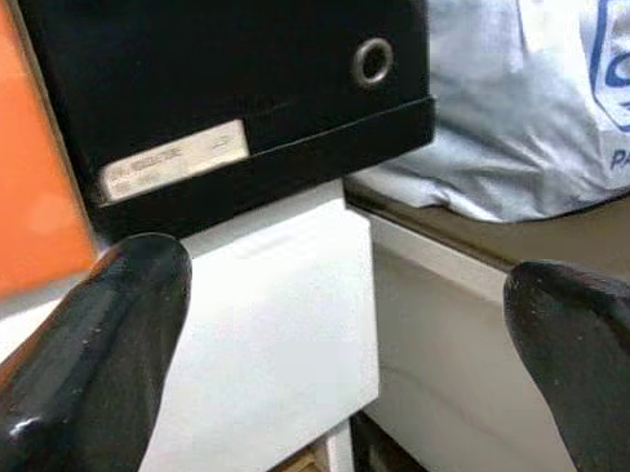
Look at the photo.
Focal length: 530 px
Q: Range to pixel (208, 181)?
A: Pixel (208, 181) sits about 27.2 centimetres away.
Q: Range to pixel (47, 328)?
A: Pixel (47, 328) sits about 6.6 centimetres away.
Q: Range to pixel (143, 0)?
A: Pixel (143, 0) sits about 22.1 centimetres away.
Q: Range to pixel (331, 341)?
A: Pixel (331, 341) sits about 38.0 centimetres away.
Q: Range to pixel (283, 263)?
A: Pixel (283, 263) sits about 32.8 centimetres away.
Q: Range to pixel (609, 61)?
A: Pixel (609, 61) sits about 37.8 centimetres away.
